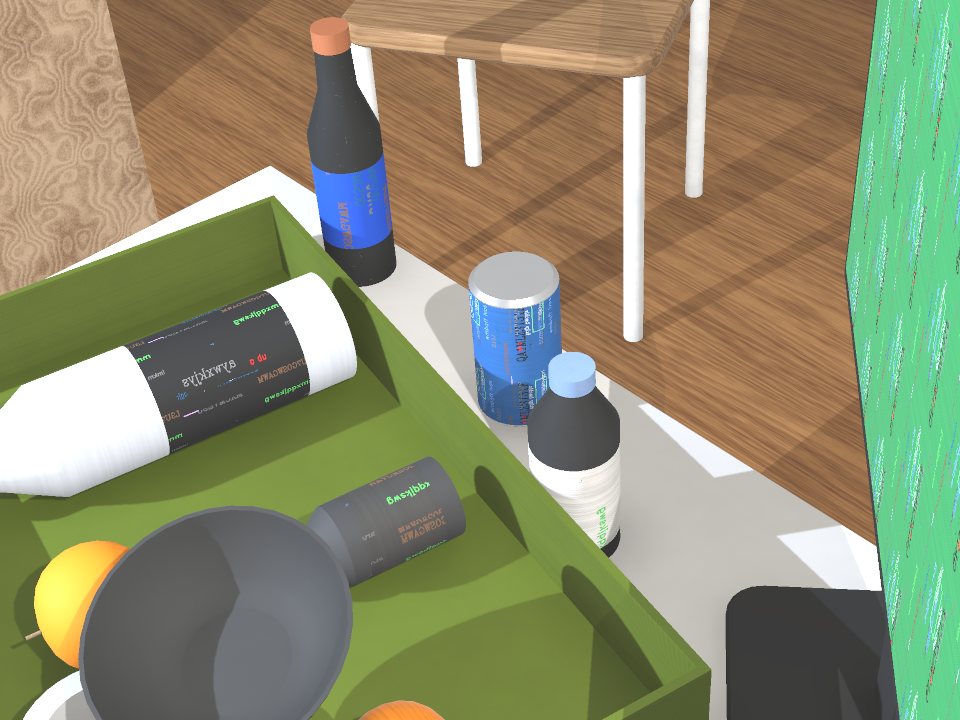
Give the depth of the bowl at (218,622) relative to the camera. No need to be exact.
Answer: about 93 cm
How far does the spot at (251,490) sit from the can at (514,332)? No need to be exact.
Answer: about 23 cm
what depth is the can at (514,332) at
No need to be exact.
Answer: about 109 cm
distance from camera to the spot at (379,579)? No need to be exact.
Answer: about 104 cm
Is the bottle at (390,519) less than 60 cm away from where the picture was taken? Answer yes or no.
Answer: no
